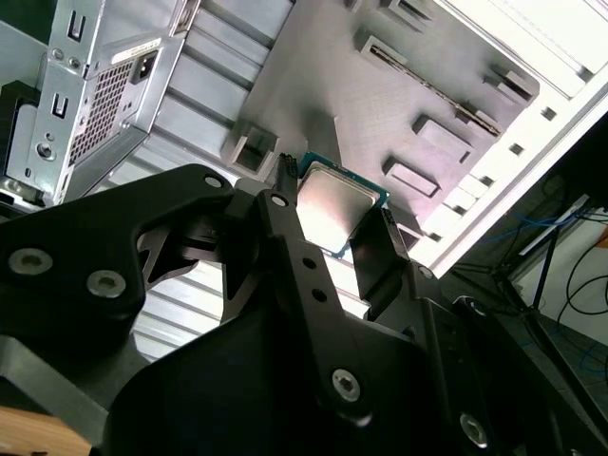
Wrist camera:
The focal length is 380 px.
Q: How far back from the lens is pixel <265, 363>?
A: 0.070m
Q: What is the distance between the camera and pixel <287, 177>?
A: 0.134m
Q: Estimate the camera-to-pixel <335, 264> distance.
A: 0.437m
